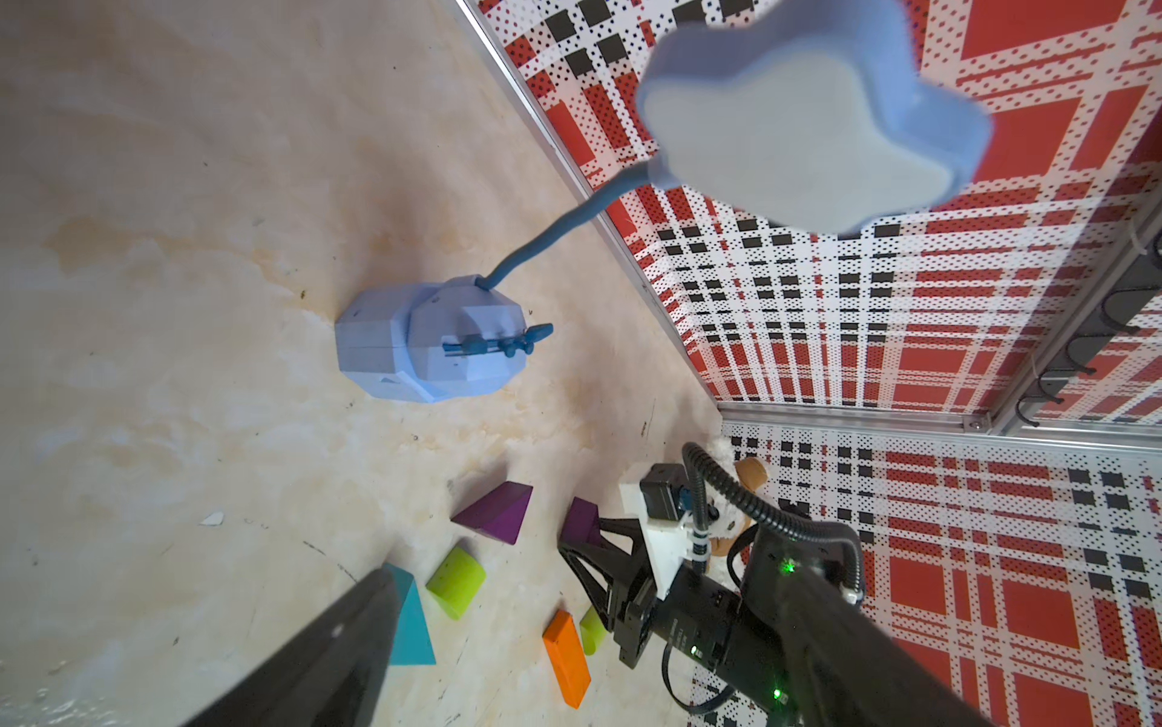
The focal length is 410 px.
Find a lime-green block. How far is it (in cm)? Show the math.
Position in the image: (457, 579)
Endpoints: (437, 569), (474, 596)
Span in pixels = √((474 − 437)² + (596 − 569)²) = 46 px
True span ≈ 3.0 cm
Depth = focal length × true span / span in pixels = 410 × 3.0 / 46 = 26.7 cm
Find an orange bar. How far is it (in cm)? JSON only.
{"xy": [563, 642], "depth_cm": 37.4}
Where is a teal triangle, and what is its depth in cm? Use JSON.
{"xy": [413, 652], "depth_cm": 22.8}
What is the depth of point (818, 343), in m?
0.66
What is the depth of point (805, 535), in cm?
26.8
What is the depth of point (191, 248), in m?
0.17
